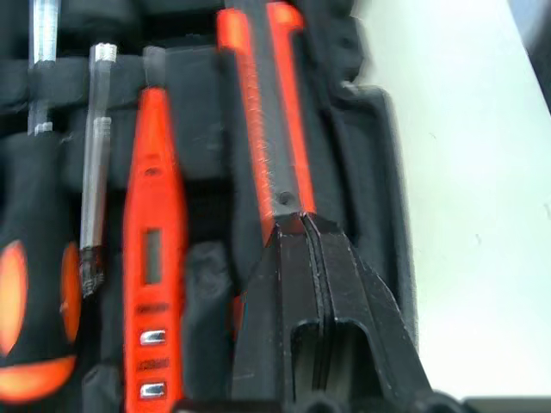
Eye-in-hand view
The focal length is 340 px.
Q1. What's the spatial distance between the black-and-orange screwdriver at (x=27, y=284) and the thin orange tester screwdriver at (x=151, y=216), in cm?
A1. About 4.0 cm.

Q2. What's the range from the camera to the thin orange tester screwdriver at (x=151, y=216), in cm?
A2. About 10.4 cm.

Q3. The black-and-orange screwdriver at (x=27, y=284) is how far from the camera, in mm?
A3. About 97 mm.

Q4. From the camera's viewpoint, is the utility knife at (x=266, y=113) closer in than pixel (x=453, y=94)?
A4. Yep.

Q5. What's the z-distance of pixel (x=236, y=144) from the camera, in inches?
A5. About 4.4 in.

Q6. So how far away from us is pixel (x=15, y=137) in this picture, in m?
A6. About 0.110 m.

